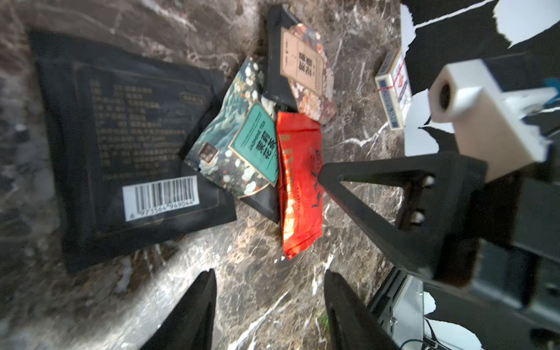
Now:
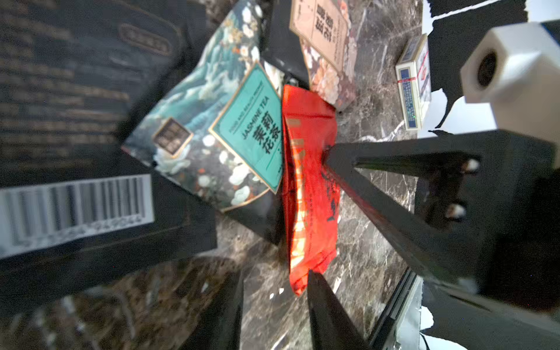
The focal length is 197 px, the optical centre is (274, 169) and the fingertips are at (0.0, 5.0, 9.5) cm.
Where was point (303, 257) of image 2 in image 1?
[293, 233]
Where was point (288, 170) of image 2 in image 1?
[281, 171]
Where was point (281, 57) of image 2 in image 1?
[276, 94]
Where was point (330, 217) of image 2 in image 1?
[314, 204]
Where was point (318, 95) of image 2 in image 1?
[305, 115]
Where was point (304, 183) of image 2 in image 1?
[293, 180]
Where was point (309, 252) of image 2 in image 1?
[297, 229]
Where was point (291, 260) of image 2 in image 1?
[284, 234]
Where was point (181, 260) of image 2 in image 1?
[215, 228]
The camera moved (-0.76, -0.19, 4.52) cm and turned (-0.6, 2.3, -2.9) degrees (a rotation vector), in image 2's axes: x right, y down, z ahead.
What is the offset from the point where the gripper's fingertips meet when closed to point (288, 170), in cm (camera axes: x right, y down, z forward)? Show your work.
Same point in image 1: (281, 171)
Lens distortion: small
With the camera's turn undone = (281, 171) rotated by (0.6, -2.3, 2.9) degrees = (273, 169)
Shift in x = 273 - 288 = -15 px
Pixels from centre = 273 - 274 = -1 px
Depth = (focal length * move right - pixels from centre * move ahead) / shift = (197 * (-0.76) - (-1) * 4.52) / (-15) = (-149.72 - (-4.52)) / (-15) = -145.2 / (-15) = 9.7 cm
Right of the camera = (x - centre x) * depth / focal length = (288 - 274) * 9.7 / 197 = 0.7 cm
Down from the camera = (y - centre y) * depth / focal length = (170 - 169) * 9.7 / 197 = 0.0 cm
From the fingertips = (right, down, depth) - fingertips = (0.7, 0.0, 9.7) - (0.0, 5.0, 9.5) = (0.7, -5.0, 0.2) cm
Would closing now pinch that exact spot? no
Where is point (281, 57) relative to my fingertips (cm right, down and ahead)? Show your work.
Same point in image 1: (276, 94)
Lens distortion: small
With the camera's turn undone = (276, 94) rotated by (0.6, -2.3, 2.9) degrees = (272, 92)
Shift in y = 92 - 57 = 35 px
Pixels from centre = 92 - 169 = -77 px
Depth = (focal length * move down - pixels from centre * move ahead) / shift = (197 * (-0.19) - (-77) * 4.52) / 35 = (-37.43 - (-348.04)) / 35 = 310.61 / 35 = 8.9 cm
Right of the camera ~ 0.3 cm
Down from the camera ~ -4.8 cm
From the fingertips = (right, down, depth) - fingertips = (0.3, -4.8, 8.9) - (0.0, 5.0, 9.5) = (0.3, -9.8, -0.6) cm
Would closing now pinch that exact spot? no
